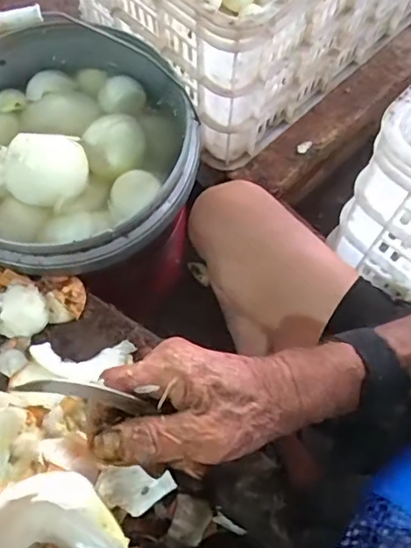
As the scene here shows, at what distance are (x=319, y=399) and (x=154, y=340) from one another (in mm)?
242

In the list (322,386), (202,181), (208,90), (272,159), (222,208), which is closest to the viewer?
(322,386)

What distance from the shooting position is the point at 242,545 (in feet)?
2.46

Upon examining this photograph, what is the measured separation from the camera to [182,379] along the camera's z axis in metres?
0.32

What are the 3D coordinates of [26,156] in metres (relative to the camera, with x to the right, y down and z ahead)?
(-0.191, -0.126, 0.544)

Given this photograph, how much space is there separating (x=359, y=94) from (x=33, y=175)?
0.52 meters

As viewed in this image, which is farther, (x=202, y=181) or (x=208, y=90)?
(x=202, y=181)

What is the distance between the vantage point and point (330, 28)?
67.3 centimetres

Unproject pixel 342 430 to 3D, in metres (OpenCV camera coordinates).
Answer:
(0.093, 0.106, 0.382)

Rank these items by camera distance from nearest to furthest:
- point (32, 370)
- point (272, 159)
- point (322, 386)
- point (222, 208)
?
point (322, 386)
point (32, 370)
point (222, 208)
point (272, 159)

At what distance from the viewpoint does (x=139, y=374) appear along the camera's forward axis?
32.4 centimetres

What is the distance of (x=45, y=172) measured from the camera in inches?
21.87

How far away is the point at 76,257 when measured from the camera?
0.53 meters

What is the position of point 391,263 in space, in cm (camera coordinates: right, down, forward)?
(20.9, -1.4, 62.1)

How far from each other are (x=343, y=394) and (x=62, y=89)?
517 mm

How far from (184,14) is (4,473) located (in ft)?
1.62

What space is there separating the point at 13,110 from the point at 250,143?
1.056 feet

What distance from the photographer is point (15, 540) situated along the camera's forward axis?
30.5 centimetres

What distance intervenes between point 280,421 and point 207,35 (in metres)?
0.40

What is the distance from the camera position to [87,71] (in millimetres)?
660

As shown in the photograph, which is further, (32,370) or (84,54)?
(84,54)

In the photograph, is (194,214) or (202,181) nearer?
(194,214)

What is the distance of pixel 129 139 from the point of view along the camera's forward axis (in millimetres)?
614
